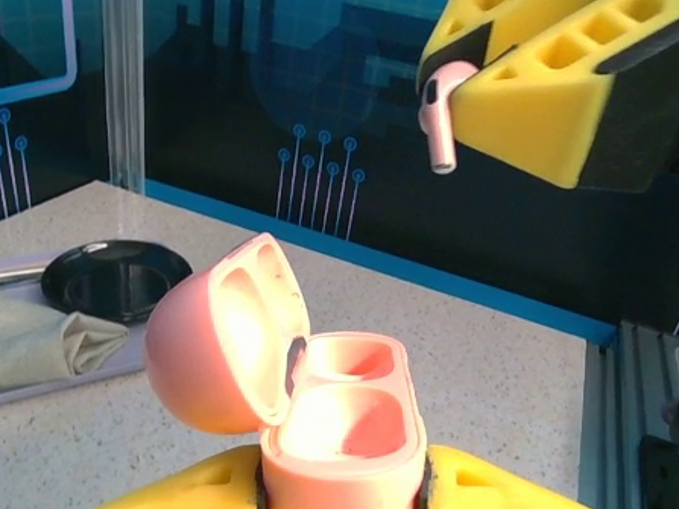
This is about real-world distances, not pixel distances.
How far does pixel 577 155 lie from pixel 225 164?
747mm

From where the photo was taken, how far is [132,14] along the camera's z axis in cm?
79.3

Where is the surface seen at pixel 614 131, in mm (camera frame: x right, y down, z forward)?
(71, -32, 152)

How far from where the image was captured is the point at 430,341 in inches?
24.88

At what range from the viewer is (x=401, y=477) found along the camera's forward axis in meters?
0.067

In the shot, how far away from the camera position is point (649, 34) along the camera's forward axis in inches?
5.58

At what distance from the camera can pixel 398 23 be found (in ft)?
2.256

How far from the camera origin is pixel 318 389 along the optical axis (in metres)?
0.081

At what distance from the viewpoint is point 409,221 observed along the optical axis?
0.782m

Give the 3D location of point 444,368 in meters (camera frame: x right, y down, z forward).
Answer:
(0.105, 0.115, 0.595)

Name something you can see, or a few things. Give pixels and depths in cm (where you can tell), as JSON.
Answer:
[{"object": "pink earbud", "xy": [439, 116], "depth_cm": 15.6}, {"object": "open pink charging case", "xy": [339, 450]}]

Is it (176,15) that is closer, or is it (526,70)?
(526,70)

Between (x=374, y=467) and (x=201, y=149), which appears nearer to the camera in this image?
(x=374, y=467)

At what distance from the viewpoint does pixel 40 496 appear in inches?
15.91

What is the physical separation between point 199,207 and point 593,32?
0.766 m

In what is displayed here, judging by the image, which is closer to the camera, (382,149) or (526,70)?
(526,70)

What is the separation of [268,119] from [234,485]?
2.504ft

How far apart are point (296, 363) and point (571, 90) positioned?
100 millimetres
